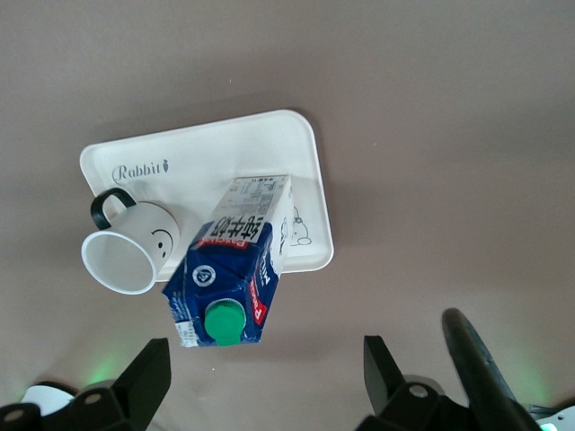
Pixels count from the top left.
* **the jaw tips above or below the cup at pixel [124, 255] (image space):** Below.
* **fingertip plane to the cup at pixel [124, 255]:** 12 in.
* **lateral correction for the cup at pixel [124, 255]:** Left.
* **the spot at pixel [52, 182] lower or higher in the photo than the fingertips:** Higher.
